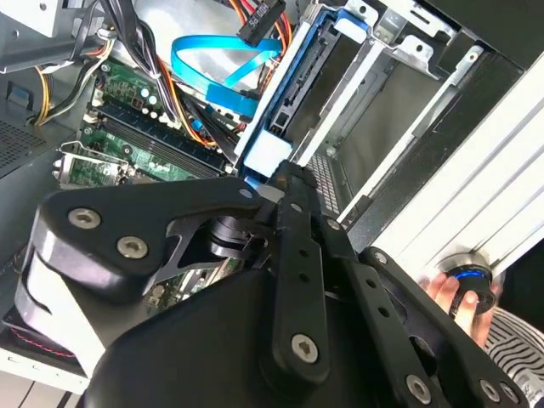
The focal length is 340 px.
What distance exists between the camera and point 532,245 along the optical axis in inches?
16.56

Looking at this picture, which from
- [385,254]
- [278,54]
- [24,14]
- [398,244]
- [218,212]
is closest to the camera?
[218,212]

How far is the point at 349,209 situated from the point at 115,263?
0.167m

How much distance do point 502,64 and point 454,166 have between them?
0.235 metres

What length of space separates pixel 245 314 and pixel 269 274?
1.6cm

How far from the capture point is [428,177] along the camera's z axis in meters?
0.192

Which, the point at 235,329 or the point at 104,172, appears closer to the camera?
the point at 235,329

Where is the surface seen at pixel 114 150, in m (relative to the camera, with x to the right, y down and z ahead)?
(-0.169, -0.056, 0.363)

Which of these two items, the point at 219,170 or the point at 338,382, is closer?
the point at 338,382

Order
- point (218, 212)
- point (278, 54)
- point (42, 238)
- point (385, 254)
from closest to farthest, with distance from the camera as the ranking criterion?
point (42, 238) → point (218, 212) → point (385, 254) → point (278, 54)

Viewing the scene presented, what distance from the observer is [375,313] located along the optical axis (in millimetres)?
82

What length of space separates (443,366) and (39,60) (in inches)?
10.99

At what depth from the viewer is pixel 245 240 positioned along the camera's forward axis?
0.357ft

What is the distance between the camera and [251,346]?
67 millimetres

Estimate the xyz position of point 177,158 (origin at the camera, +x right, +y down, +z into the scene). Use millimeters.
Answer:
(-98, -46, 355)

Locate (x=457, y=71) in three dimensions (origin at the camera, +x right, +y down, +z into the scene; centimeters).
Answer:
(9.5, -6.6, 16.9)

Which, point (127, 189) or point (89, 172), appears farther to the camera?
point (89, 172)

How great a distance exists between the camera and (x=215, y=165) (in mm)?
344

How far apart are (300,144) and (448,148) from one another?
0.083 m

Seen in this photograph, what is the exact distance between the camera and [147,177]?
0.376 meters

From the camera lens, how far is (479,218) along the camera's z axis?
1.332 ft

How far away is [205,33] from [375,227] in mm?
242

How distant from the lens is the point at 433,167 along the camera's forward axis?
18.9cm
